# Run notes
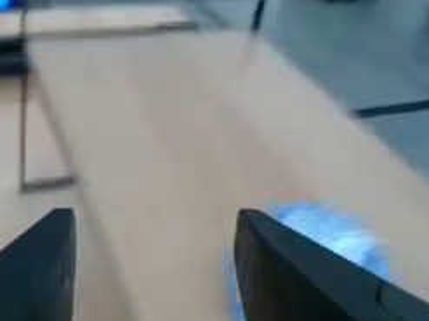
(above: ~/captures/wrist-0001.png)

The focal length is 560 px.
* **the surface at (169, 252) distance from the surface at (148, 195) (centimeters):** 4.0
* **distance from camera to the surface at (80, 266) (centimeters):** 43.2
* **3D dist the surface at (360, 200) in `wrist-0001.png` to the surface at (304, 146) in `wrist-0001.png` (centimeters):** 5.1
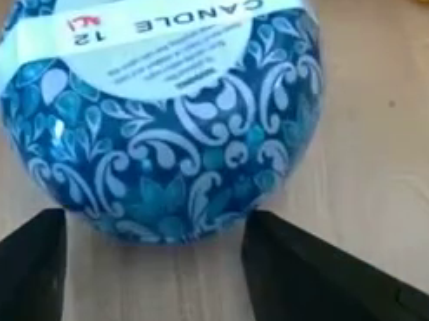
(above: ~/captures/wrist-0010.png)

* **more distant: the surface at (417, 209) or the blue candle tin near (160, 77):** surface at (417, 209)
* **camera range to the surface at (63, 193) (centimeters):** 9.1
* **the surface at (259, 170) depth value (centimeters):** 9.2
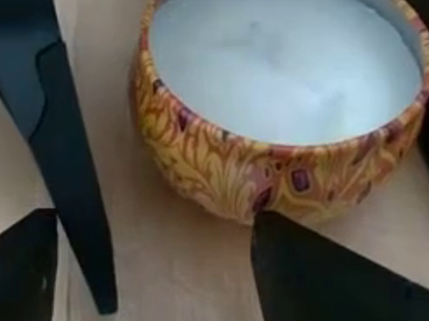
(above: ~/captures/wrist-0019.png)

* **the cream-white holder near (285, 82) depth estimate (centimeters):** 11.5
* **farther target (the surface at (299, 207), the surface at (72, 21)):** surface at (72, 21)
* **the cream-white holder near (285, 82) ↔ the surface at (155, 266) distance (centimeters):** 4.8
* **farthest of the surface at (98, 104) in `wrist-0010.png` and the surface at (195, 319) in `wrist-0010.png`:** surface at (195, 319) in `wrist-0010.png`
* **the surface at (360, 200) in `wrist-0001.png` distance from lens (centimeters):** 32.6
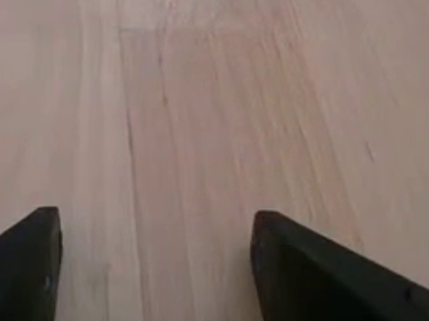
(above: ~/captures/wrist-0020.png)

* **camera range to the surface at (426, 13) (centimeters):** 16.8
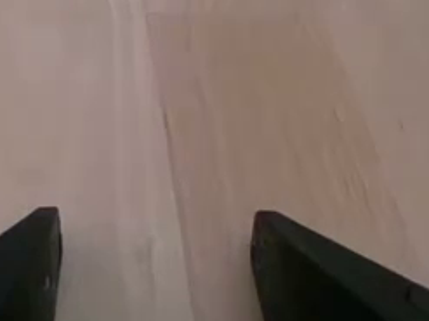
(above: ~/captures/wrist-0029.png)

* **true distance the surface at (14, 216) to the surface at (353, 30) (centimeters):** 9.9
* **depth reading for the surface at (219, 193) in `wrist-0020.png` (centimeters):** 12.4
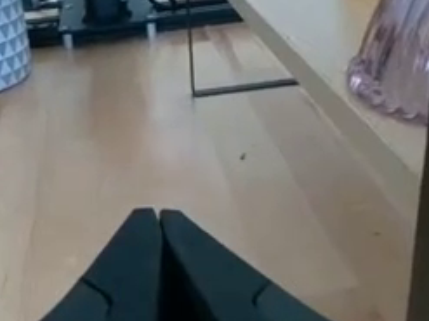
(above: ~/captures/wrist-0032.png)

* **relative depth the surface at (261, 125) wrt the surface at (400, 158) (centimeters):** 32.6
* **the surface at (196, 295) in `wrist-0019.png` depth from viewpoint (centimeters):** 12.3
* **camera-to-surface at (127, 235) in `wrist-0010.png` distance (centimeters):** 9.4
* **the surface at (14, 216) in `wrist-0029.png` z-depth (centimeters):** 11.1
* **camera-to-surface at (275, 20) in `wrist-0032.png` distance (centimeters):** 26.2
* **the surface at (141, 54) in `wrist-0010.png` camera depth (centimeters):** 8.9
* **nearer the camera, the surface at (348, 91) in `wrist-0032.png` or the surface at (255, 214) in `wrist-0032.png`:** surface at (348, 91) in `wrist-0032.png`
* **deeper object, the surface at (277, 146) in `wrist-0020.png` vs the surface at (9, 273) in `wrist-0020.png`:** surface at (277, 146) in `wrist-0020.png`
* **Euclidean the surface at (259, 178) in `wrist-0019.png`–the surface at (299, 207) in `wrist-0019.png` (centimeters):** 1.1
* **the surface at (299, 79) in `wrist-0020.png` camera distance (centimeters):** 14.6
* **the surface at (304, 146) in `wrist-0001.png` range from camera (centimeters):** 36.0
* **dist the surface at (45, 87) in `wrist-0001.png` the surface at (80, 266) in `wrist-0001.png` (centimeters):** 15.0
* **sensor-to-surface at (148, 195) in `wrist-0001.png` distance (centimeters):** 29.0
